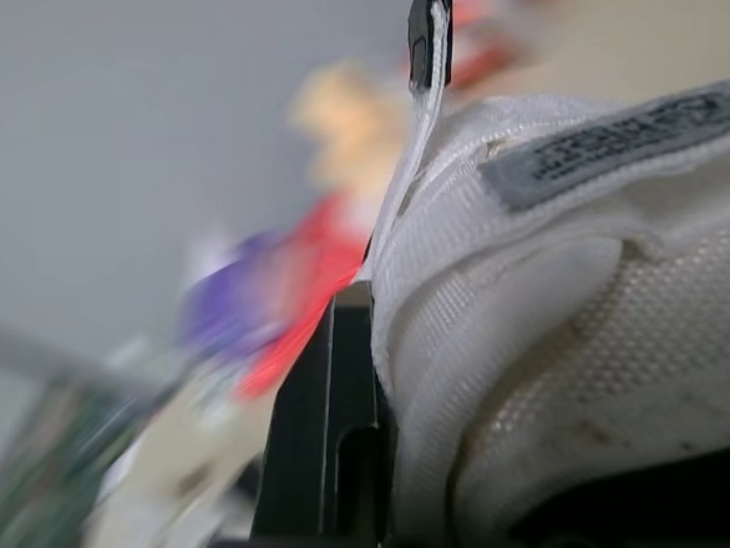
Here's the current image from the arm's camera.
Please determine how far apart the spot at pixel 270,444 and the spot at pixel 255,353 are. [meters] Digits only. 0.376
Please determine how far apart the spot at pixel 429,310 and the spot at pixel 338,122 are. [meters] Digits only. 0.331
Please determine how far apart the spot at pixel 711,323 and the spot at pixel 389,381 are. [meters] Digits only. 0.037
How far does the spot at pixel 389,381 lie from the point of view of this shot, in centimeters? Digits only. 6.0
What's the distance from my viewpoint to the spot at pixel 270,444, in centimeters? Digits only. 6.2
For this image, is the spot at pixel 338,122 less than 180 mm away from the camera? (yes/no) no
